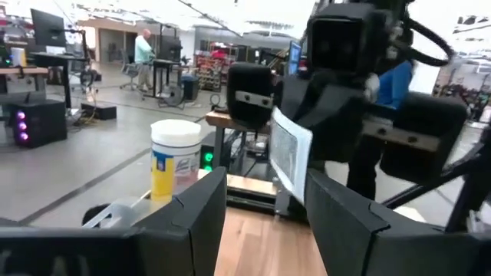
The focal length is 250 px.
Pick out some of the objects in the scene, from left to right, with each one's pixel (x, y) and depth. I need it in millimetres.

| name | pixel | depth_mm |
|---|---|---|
| black computer tower | [34, 125] | 2704 |
| black standing desk | [41, 59] | 3100 |
| black monitor | [48, 27] | 3186 |
| black box | [104, 112] | 3953 |
| office chair | [129, 69] | 5679 |
| black standing desk | [158, 64] | 5345 |
| black monitor | [170, 47] | 5213 |
| black box | [207, 149] | 2064 |

